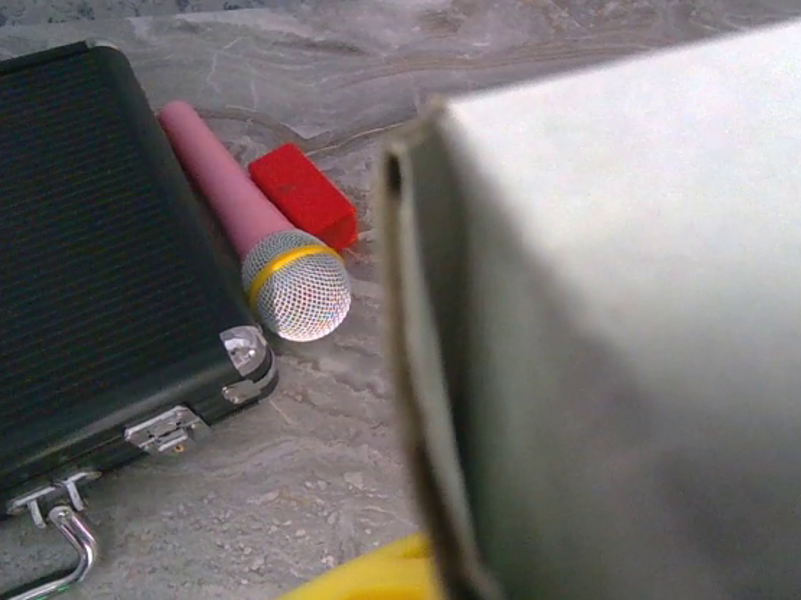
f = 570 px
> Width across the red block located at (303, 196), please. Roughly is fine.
32 mm
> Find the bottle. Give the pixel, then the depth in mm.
no bottle in this image
